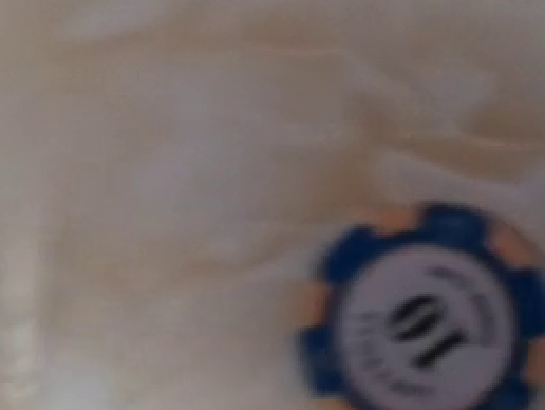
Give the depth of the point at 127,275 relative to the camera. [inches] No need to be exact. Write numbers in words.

seven inches

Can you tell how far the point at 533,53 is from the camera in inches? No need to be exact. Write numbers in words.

seven inches

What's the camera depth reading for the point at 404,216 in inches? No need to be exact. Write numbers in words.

seven inches

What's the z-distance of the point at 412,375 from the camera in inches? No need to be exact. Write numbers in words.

seven inches

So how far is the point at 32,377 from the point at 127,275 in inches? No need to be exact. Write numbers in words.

one inch

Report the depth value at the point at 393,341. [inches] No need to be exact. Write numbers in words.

seven inches

